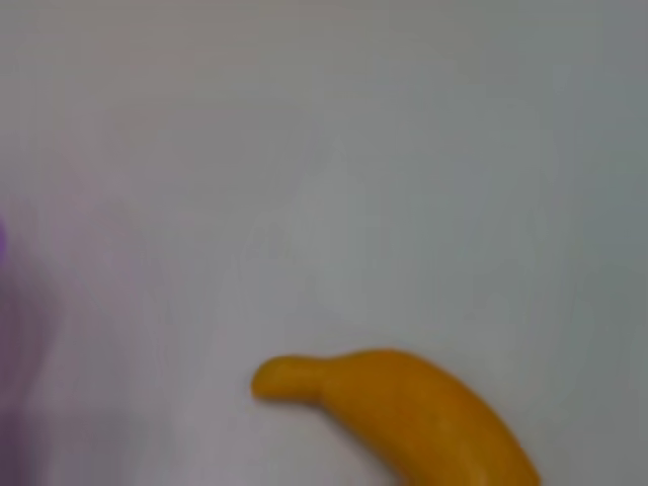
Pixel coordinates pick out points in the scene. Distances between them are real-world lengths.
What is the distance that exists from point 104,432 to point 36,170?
12.7 cm

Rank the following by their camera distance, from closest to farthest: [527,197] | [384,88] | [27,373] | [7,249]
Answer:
[27,373] < [7,249] < [527,197] < [384,88]

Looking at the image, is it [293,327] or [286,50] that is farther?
[286,50]

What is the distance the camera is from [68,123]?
296 millimetres

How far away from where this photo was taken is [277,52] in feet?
1.093

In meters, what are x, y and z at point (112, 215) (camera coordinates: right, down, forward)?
(-0.095, -0.013, 0.269)

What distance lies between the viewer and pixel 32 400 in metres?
0.226

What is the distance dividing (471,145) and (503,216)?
43mm

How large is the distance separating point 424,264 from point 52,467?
16.1 cm

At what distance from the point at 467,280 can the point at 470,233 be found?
0.025 m

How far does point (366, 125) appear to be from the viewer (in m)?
0.306

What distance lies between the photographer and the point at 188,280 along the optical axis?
0.835 ft

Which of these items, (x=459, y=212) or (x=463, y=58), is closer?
(x=459, y=212)

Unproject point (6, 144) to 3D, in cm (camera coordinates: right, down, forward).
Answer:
(-15.0, -4.6, 28.6)

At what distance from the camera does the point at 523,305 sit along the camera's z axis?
25.8cm

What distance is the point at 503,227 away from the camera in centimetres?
27.8

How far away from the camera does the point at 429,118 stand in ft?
1.018

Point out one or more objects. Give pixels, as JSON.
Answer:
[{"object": "plate", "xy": [1, 238]}]
